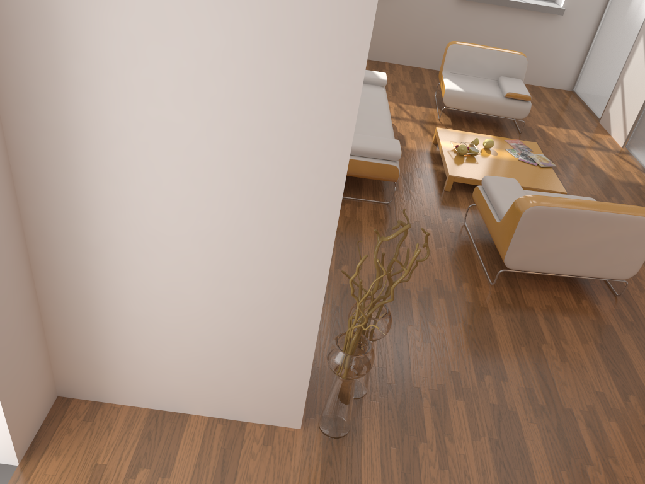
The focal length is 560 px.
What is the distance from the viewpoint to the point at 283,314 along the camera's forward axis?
2.19 m

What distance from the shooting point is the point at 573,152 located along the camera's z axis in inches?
228

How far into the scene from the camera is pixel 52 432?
240 cm

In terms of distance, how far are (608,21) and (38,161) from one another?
23.3ft

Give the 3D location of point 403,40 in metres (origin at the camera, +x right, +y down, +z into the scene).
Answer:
(1.06, -2.65, 7.32)

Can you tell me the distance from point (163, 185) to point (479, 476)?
73.2 inches

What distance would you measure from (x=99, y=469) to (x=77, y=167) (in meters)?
1.26

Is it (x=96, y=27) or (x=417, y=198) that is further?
(x=417, y=198)

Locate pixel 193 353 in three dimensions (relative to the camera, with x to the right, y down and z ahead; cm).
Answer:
(-54, 47, 234)

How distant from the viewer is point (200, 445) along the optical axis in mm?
2442

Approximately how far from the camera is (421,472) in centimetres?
248

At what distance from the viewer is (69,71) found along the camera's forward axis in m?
1.68

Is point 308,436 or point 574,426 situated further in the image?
point 574,426

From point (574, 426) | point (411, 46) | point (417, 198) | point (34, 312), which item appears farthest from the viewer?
point (411, 46)

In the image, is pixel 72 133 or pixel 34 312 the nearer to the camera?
pixel 72 133

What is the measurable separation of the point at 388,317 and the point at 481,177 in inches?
101

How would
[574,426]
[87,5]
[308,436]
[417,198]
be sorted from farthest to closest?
[417,198]
[574,426]
[308,436]
[87,5]

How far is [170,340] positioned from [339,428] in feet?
2.82

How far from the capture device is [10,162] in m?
1.87

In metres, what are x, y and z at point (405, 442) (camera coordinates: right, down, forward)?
(0.39, 0.93, 2.60)

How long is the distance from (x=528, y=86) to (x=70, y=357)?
6859 mm

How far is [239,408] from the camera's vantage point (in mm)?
2522

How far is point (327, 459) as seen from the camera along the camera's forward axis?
2.47 metres
